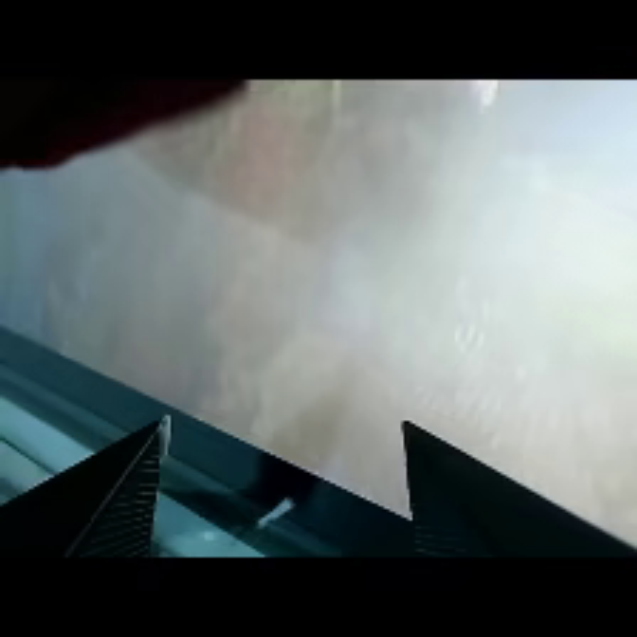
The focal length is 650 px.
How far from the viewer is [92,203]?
1.824 ft

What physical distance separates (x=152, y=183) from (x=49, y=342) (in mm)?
199

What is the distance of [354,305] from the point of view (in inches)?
15.55

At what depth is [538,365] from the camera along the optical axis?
32.7 cm

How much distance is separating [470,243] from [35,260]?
16.90 inches

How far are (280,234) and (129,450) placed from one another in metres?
0.279

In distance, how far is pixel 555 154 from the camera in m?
0.315

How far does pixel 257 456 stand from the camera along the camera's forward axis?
454 mm

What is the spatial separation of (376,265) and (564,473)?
151mm

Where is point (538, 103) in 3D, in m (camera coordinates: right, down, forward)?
(0.128, -0.122, 0.319)

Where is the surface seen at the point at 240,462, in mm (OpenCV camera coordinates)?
(-26, 77, 464)

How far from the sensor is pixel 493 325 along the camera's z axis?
341mm

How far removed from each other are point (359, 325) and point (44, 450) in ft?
1.192

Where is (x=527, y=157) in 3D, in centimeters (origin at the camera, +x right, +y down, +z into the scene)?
(12.4, -9.7, 32.4)

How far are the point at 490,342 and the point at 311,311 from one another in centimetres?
11.8

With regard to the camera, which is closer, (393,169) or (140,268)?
(393,169)

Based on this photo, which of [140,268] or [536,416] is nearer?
[536,416]

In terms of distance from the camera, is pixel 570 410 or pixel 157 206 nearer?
pixel 570 410

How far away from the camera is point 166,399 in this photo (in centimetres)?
51.1

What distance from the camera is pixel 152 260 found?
0.511 metres

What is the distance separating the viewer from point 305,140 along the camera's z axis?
0.409m
